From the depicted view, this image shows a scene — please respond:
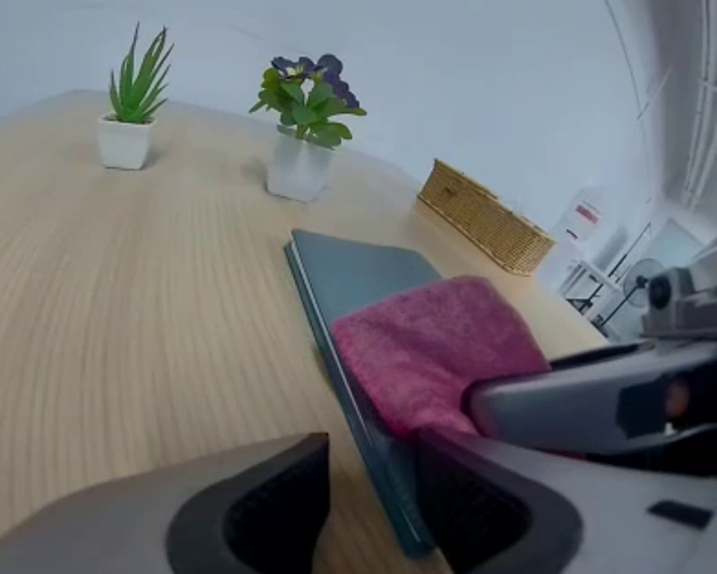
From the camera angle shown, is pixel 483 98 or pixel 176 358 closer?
pixel 176 358

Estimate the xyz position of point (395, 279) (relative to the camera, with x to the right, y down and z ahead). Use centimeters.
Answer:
(3.0, -0.6, 22.7)

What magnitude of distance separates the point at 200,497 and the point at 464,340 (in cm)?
10.7

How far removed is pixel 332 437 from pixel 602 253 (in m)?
3.43

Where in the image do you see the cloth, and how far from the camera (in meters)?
(431,345), 0.116 meters

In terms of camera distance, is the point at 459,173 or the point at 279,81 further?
the point at 459,173

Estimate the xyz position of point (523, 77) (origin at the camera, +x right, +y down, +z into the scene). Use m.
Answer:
(0.721, -0.932, 0.936)

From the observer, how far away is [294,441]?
0.297 ft

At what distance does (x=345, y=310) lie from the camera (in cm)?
17.1

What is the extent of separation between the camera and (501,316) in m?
0.11

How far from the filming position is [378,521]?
93 mm

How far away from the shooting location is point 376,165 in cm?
75.4

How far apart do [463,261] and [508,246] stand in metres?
0.14

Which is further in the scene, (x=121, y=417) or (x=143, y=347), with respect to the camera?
(x=143, y=347)

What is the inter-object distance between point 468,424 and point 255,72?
2.973 ft

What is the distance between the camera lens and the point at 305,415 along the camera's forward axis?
0.12 meters

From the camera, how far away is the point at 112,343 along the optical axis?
0.10 m

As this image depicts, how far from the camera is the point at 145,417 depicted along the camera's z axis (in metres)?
0.09
